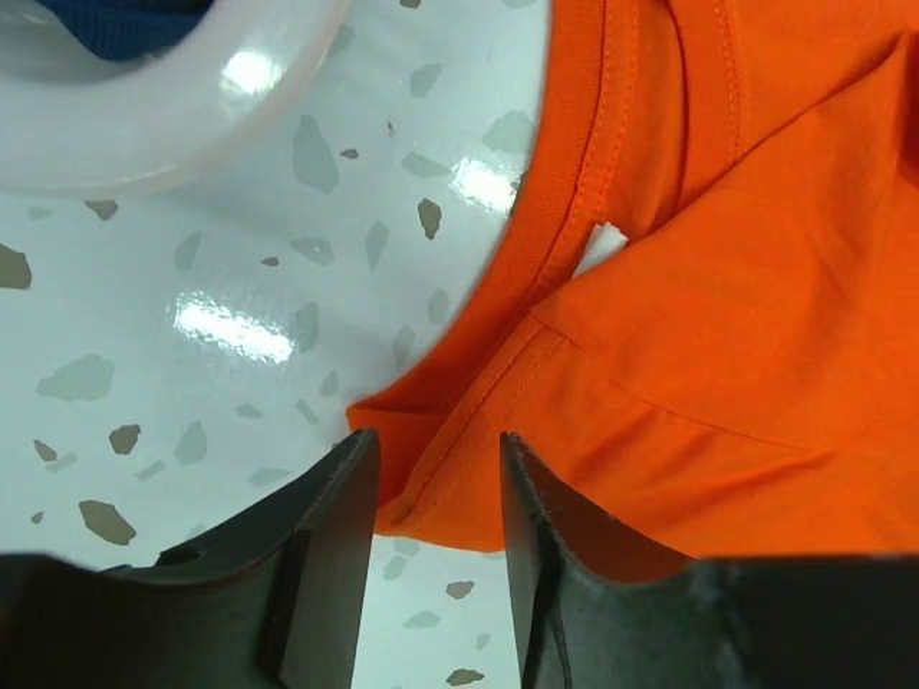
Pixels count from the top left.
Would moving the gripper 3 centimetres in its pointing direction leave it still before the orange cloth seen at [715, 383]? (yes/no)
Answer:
Yes
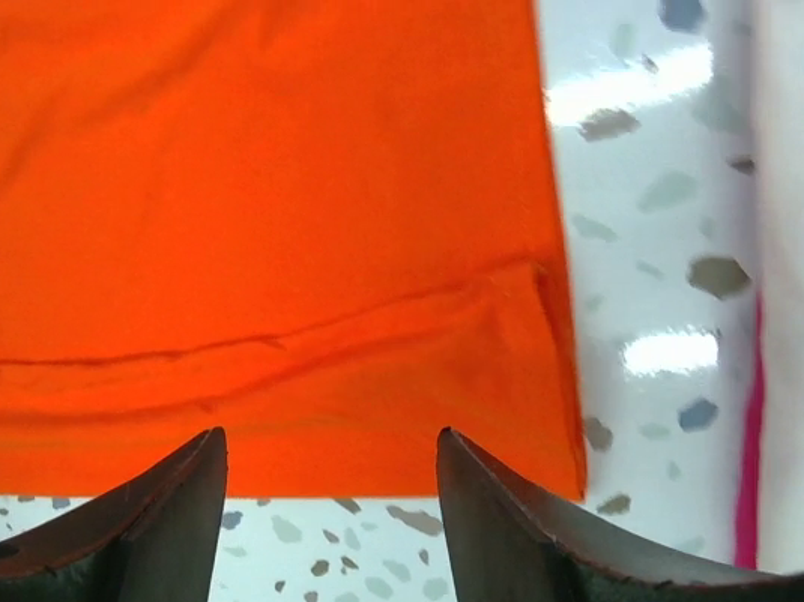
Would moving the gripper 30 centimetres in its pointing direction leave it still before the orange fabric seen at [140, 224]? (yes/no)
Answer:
No
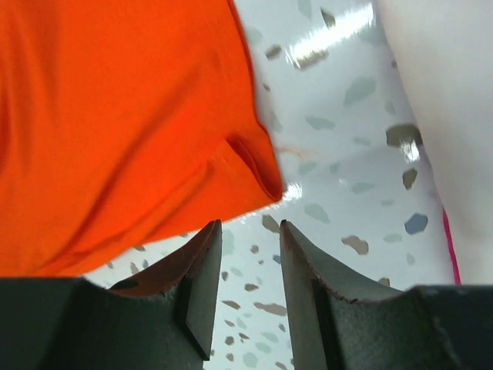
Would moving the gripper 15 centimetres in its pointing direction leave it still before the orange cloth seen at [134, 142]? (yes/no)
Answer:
No
